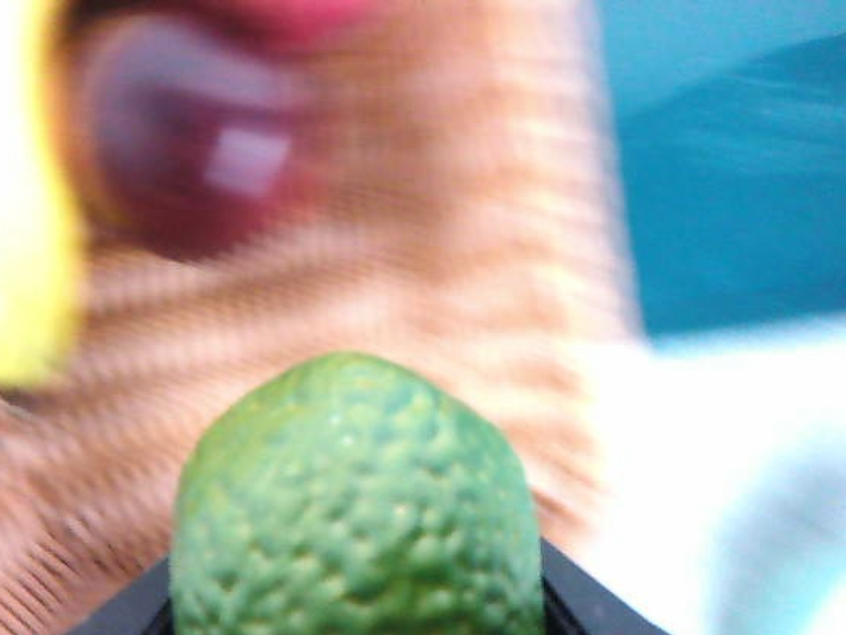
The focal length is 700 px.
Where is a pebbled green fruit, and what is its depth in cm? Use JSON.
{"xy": [358, 554], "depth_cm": 7.5}
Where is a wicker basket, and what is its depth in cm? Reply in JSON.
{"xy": [456, 258], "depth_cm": 22.1}
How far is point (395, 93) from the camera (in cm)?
22.3
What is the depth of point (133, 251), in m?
0.219
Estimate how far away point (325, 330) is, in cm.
23.3
